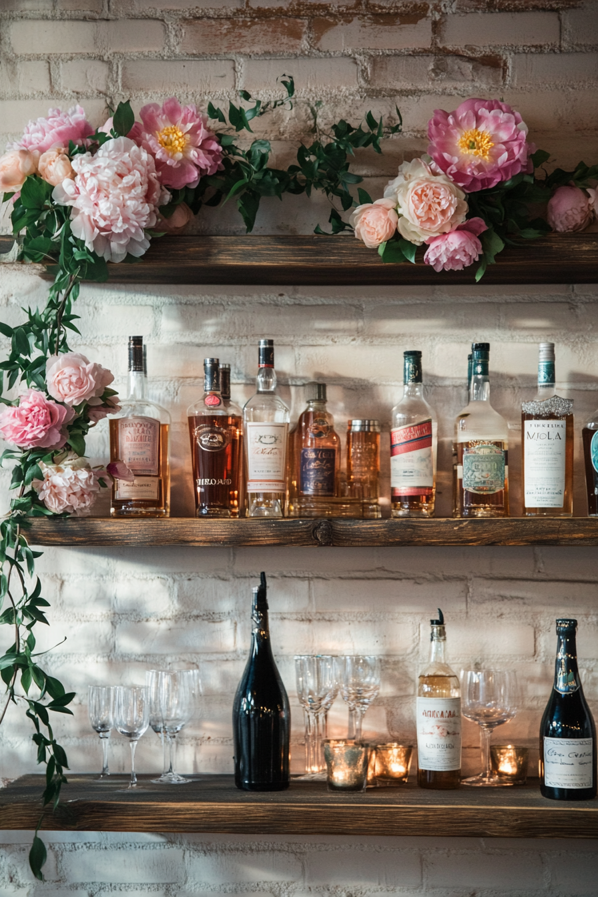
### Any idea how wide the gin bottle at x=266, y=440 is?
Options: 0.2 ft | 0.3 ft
0.2 ft

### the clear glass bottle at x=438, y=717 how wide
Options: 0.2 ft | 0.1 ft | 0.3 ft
0.2 ft

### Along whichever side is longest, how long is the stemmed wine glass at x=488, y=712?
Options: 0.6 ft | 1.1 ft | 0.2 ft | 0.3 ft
0.6 ft

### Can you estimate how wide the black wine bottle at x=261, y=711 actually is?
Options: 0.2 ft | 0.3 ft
0.3 ft

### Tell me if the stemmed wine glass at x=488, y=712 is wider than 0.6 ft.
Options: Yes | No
No

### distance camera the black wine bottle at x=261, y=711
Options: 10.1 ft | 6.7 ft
6.7 ft

